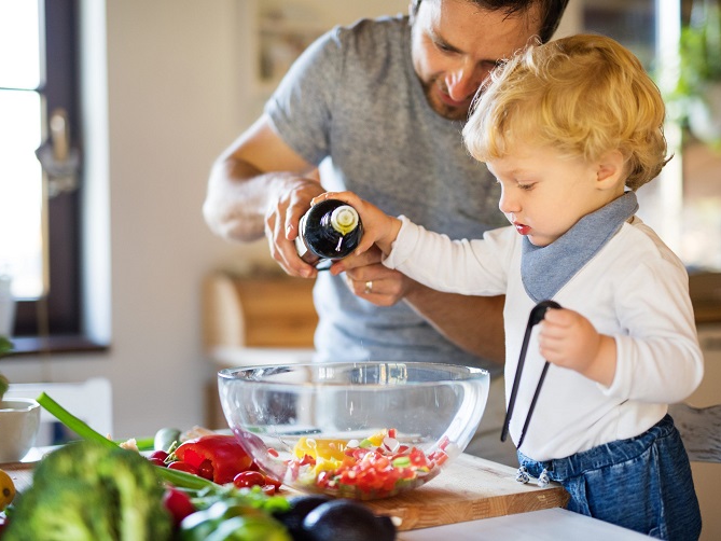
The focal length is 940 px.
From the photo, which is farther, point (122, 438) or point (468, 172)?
point (122, 438)

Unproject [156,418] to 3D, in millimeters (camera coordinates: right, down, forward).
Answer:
(-641, 466, 2954)

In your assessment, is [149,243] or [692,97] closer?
[149,243]

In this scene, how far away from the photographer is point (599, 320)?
1036 millimetres

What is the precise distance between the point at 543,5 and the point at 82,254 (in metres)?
2.11

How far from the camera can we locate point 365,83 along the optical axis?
5.26 ft

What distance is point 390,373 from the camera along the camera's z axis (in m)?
1.11

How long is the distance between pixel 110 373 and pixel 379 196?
1.56 m

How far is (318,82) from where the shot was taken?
1.61m

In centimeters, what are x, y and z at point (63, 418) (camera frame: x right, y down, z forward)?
(-33, 16, 103)

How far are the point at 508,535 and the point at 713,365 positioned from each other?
2.00m

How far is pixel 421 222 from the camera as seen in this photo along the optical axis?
5.27 ft

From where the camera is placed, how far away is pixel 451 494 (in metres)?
0.99

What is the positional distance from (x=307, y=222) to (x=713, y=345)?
1.91m

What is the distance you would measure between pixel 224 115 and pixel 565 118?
2.11 m

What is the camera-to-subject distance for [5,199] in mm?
2954

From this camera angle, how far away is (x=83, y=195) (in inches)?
119

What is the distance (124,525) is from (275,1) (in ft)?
8.51

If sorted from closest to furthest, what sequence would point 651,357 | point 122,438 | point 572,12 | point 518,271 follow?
point 651,357 → point 518,271 → point 122,438 → point 572,12

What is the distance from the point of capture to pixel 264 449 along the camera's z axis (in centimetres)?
99

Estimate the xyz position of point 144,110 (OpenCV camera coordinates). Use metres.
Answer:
(-0.66, -0.49, 2.89)

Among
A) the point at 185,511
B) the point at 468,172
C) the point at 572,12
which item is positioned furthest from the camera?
the point at 572,12

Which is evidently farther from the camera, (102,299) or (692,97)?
(692,97)
